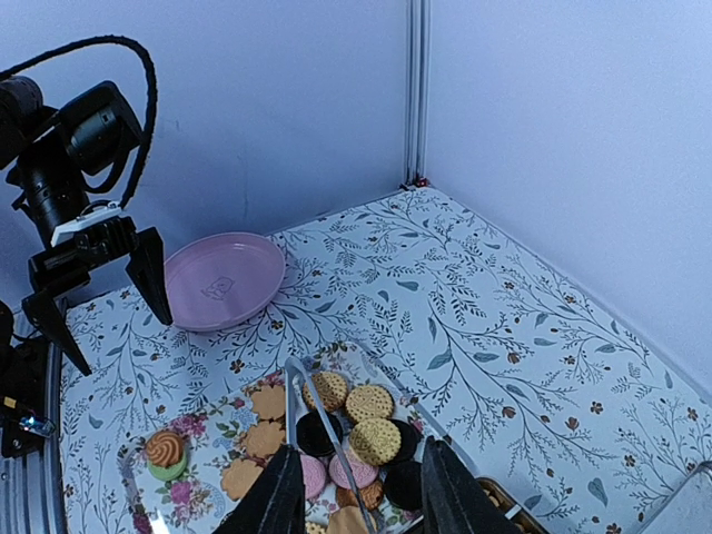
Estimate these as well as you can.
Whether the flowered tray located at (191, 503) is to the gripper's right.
No
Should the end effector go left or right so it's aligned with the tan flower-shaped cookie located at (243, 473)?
Pretty sure it's left.
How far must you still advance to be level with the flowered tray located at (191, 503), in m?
0.099 meters or so.
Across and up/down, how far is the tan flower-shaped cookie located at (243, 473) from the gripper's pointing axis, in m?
It's 0.104 meters to the left and 0.211 meters down in the gripper's frame.
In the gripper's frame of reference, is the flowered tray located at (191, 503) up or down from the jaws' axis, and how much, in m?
The TCP, moving up or down in the gripper frame to center on the flowered tray located at (191, 503), needs to go 0.235 meters down.
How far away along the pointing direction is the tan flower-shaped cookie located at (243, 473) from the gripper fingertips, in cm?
Close to 12.7 centimeters.
